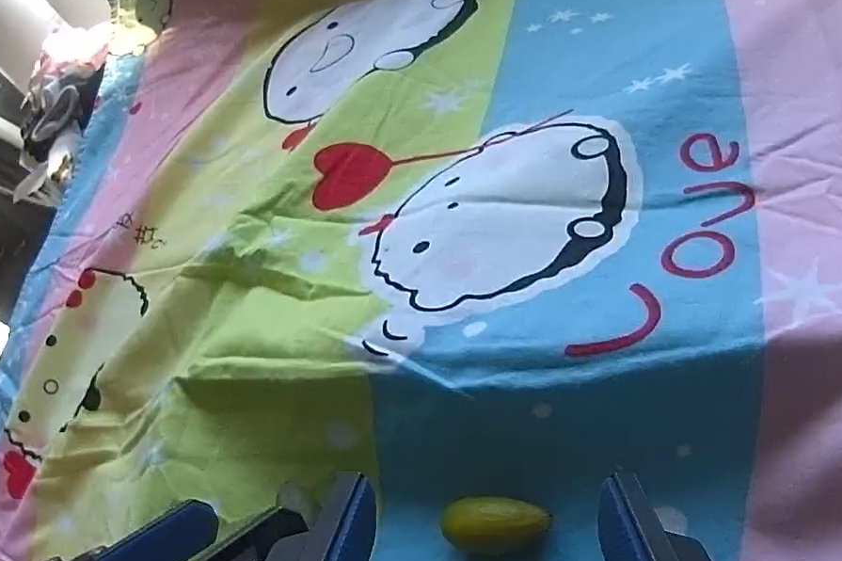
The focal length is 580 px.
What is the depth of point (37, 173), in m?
0.531
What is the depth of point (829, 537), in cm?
13.1
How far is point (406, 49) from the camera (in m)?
0.302
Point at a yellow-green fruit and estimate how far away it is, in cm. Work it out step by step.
Location: (476, 523)
Edge pixels: (440, 526), (549, 526)
Size in the image = 549 - 440 = 109 px
Physical size ≈ 3.3 cm
Distance from the camera = focal length · physical size / size in the image = 580 · 3.3 / 109 = 17.6 cm
